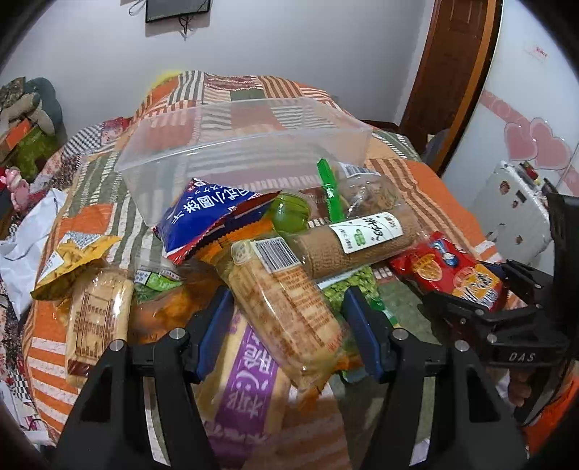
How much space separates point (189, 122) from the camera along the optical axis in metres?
0.26

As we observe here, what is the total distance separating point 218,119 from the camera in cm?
27.9

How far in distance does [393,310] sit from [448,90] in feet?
7.06

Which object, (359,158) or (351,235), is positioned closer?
(351,235)

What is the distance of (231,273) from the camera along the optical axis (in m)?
0.11

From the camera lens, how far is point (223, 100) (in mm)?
524

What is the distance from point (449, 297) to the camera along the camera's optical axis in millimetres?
118

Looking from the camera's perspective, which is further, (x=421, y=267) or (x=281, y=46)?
(x=281, y=46)

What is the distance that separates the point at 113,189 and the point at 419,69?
8.001ft

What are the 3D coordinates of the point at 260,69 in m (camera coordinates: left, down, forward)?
(0.212, -1.146, 1.231)

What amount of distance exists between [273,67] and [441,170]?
4.352 feet

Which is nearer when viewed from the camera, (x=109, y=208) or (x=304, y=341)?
(x=304, y=341)

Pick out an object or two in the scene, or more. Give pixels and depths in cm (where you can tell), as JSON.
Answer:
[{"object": "cracker sleeve", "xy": [286, 307], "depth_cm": 9.6}, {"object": "clear bin", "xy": [245, 144]}]

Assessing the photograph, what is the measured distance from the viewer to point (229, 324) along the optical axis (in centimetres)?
10.2

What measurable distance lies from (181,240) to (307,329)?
81 millimetres

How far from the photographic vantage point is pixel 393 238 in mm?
139

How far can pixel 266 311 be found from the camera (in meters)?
0.09

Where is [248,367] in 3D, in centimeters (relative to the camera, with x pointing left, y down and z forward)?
(2.0, 6.4, 9.0)
